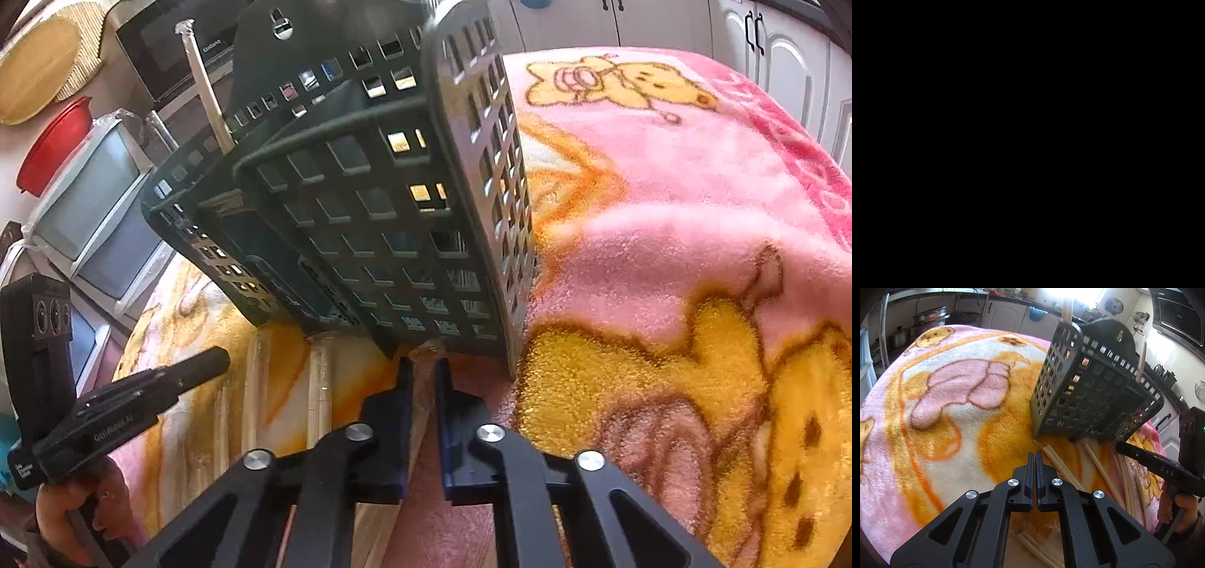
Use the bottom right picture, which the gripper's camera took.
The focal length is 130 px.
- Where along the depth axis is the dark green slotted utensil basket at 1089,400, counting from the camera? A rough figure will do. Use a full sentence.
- From the lens, the dark green slotted utensil basket at 1089,400 is about 12 centimeters away.
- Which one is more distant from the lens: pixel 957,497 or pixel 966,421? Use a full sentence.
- Given pixel 957,497 and pixel 966,421, the farther one from the lens is pixel 966,421.
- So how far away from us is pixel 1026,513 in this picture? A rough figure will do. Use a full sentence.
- From where the picture was taken, pixel 1026,513 is about 10 centimeters away.
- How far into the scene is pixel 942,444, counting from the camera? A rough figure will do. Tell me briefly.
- Measured from the camera, pixel 942,444 is 11 centimeters away.
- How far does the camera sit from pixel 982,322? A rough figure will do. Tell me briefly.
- Pixel 982,322 appears at a camera distance of 104 centimeters.
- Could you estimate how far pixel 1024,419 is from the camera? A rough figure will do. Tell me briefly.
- The distance between the lens and pixel 1024,419 is 17 centimeters.
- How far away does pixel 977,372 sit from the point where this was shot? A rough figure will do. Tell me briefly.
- In camera coordinates, pixel 977,372 has a depth of 20 centimeters.
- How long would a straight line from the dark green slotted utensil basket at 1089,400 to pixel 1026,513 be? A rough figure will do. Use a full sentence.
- The distance separating the dark green slotted utensil basket at 1089,400 and pixel 1026,513 is roughly 12 centimeters.
